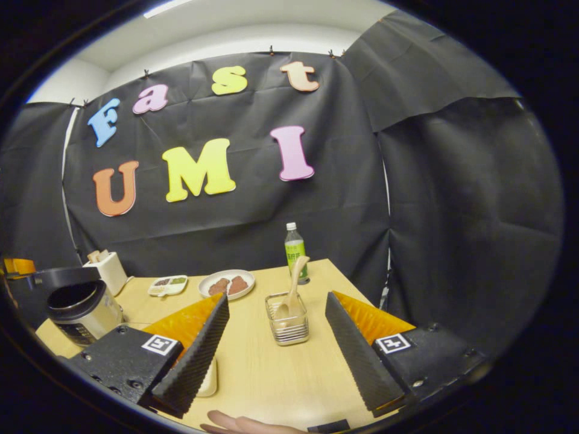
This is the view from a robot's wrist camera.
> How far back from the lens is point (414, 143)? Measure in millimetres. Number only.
656
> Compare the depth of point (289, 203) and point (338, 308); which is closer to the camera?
point (338, 308)
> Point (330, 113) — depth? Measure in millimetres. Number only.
872
